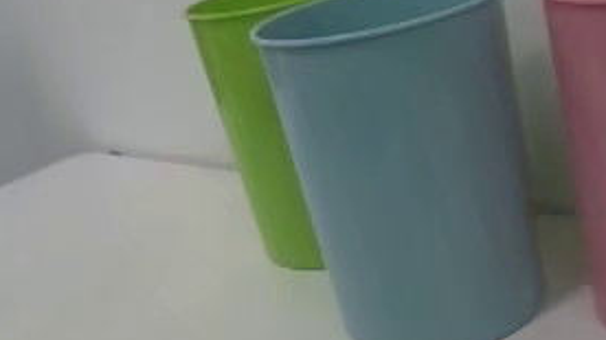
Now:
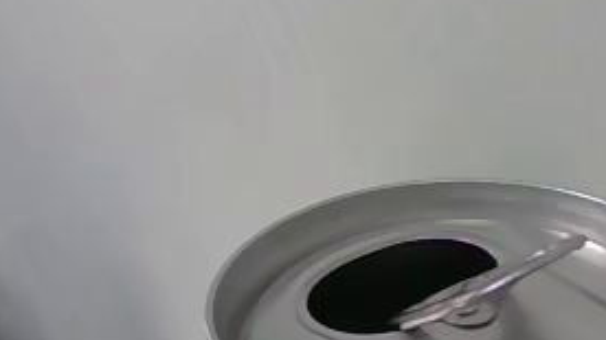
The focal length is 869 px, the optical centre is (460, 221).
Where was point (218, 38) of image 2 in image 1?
out of view
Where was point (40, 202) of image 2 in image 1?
out of view
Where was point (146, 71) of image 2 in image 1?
out of view
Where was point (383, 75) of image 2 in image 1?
out of view
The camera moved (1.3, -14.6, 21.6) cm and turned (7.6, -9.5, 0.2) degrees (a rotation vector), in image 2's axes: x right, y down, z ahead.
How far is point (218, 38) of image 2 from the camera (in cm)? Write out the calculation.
In image 1: out of view, so can't triangulate
Depth by eye ≈ 70.0 cm
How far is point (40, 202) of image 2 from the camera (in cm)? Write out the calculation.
In image 1: out of view, so can't triangulate
Depth by eye ≈ 117.6 cm
